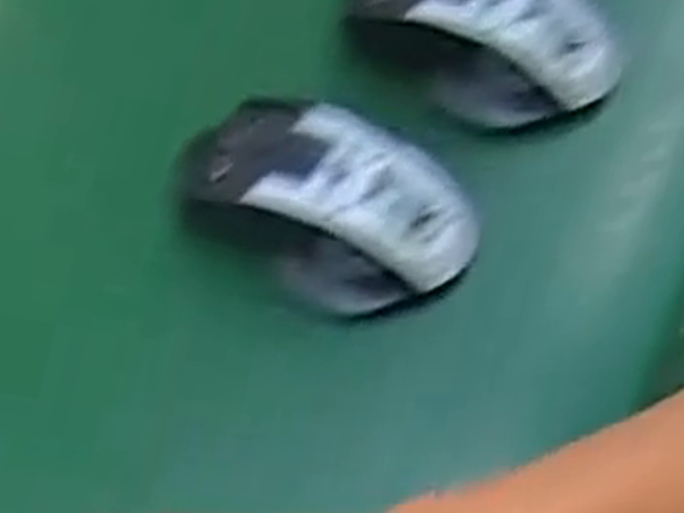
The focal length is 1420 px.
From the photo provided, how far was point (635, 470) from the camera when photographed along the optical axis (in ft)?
1.369

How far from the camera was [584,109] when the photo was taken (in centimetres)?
58.4

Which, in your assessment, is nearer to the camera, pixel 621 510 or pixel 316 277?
pixel 621 510

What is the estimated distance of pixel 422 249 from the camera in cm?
53.3

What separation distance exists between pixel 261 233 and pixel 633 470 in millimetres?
173

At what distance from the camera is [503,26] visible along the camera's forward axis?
57.7cm

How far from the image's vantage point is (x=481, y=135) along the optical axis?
58.4 centimetres

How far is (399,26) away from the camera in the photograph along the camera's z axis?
58.2cm

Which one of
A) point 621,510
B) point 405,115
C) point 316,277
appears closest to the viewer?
point 621,510

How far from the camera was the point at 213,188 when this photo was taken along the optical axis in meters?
0.543

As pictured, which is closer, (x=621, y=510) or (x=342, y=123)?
(x=621, y=510)

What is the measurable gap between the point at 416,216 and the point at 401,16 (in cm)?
9.9

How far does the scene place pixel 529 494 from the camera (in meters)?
0.413

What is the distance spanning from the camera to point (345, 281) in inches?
20.60

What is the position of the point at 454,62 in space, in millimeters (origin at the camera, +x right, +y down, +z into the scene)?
(44, -76, 573)

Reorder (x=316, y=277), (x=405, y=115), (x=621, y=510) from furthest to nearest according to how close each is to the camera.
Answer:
(x=405, y=115) > (x=316, y=277) > (x=621, y=510)

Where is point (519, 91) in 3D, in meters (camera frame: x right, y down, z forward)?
(0.070, -0.065, 0.579)

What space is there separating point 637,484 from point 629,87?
0.720ft

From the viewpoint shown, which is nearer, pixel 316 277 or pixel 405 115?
pixel 316 277

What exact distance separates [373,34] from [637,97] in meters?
0.111

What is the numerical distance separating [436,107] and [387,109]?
0.068 ft

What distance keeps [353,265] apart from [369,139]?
0.051 metres

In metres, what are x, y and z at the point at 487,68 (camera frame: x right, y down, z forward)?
(0.057, -0.074, 0.573)
